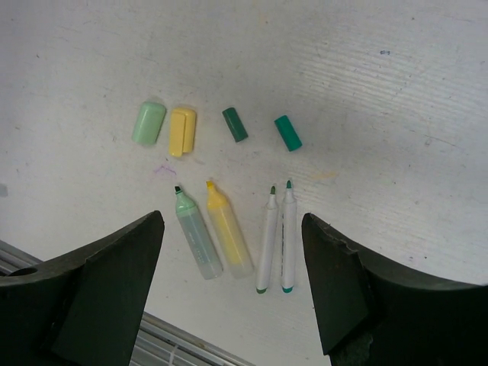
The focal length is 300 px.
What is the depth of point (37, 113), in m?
0.346
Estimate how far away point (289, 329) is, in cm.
31.3
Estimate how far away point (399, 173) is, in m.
0.244
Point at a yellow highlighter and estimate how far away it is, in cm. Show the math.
Location: (223, 217)
Edges: (208, 181), (245, 276)
Span in the image = sqrt((245 - 208)^2 + (276 - 181)^2) = 102 px
Actual span ≈ 10.5 cm
Depth = focal length * actual span / span in the image = 300 * 10.5 / 102 = 30.9 cm
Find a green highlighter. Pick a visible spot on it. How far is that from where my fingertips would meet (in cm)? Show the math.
Where the fingertips would meet: pixel (231, 220), depth ≈ 14.9 cm
Green highlighter: pixel (151, 113), depth ≈ 28.2 cm
Forward = object depth - fingertip depth = 28.2 - 14.9 = 13.3 cm
Right of the fingertips ≈ -8.2 cm
Down from the fingertips ≈ -8.6 cm
Straight-line distance = sqrt(forward^2 + right^2 + down^2) = sqrt(13.3^2 + (-8.2)^2 + (-8.6)^2) = 17.8 cm
